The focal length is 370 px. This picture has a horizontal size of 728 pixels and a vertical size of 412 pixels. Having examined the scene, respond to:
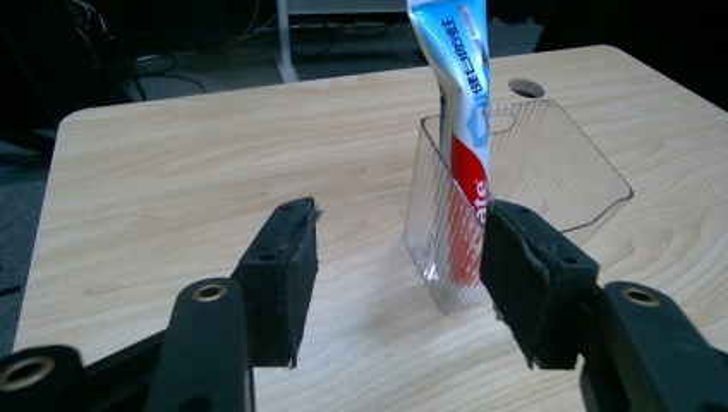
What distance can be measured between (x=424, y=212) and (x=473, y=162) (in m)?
0.060

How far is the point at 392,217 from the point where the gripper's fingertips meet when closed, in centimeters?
22.0

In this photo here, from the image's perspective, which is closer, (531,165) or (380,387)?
(380,387)

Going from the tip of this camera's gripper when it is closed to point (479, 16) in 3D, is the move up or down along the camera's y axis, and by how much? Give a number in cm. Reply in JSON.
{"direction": "up", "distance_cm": 11.2}

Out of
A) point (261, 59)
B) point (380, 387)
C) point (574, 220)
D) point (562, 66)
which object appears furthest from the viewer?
point (261, 59)

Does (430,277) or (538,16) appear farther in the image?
(538,16)

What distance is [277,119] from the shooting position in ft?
1.353

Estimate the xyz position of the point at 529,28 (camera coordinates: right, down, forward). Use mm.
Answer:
(1019, -1100, 2283)

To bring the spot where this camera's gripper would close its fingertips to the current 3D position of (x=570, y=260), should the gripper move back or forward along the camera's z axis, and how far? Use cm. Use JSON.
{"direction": "back", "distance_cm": 4.1}

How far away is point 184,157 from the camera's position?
361mm

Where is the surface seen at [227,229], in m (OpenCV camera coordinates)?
(-0.114, 0.019, 0.310)

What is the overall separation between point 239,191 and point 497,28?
236.6 centimetres

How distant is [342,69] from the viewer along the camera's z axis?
1747 mm

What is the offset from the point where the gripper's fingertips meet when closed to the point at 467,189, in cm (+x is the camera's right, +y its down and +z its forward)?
(5.1, -1.7, 10.5)

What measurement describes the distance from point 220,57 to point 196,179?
159.9cm

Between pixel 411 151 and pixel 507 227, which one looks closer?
pixel 507 227

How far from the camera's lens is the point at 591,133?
1.468 feet

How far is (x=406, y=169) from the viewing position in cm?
37.7

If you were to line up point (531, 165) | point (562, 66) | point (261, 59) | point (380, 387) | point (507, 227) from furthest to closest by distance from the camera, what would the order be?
point (261, 59), point (562, 66), point (531, 165), point (380, 387), point (507, 227)

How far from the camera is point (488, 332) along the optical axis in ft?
0.883

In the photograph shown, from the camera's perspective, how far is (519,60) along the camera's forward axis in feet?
1.827

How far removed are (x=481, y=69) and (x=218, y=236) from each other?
23.2 centimetres

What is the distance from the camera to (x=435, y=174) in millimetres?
230

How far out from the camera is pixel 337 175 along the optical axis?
363mm

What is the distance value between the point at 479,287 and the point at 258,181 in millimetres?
217

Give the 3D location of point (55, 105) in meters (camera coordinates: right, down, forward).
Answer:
(-1.025, -0.336, 1.228)

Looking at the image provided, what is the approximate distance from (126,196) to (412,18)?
283 mm
